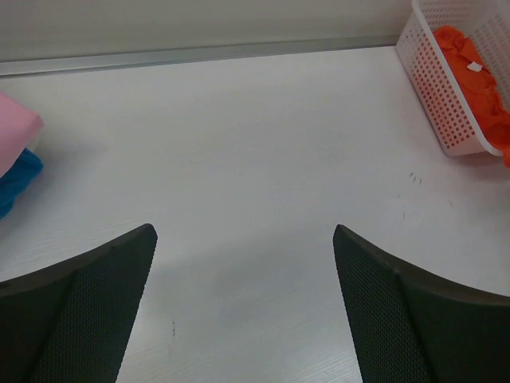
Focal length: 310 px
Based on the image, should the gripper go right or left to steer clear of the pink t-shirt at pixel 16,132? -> Right.
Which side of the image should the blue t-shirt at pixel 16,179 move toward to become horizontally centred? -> Right.
